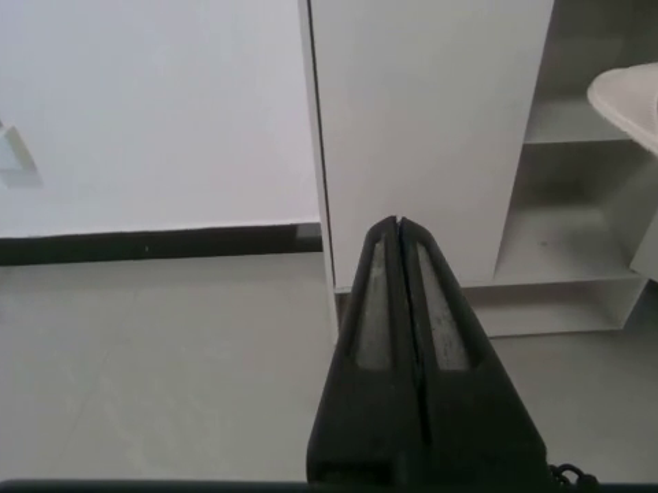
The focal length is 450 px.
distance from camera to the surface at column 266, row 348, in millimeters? It's roughly 763 millimeters from the lens.
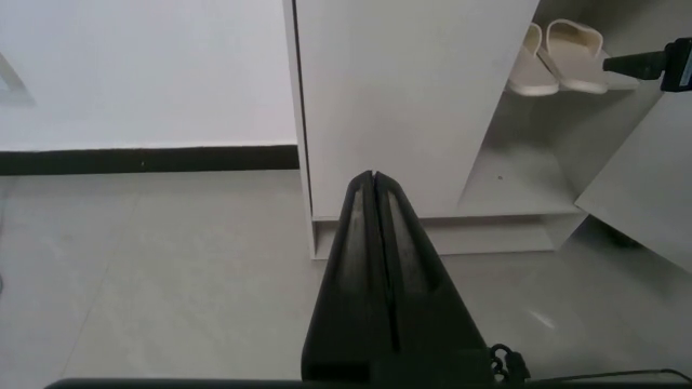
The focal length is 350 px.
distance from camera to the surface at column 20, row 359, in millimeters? It's roughly 560 millimeters from the lens.
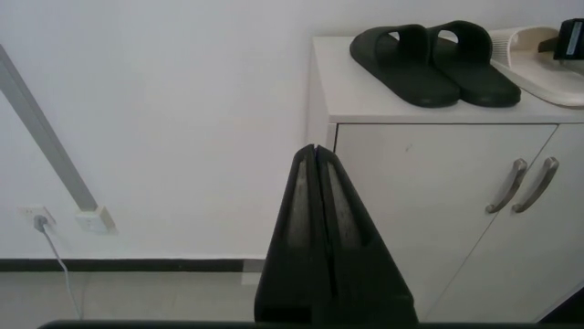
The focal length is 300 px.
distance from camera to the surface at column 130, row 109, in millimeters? It's roughly 586 millimeters from the lens.
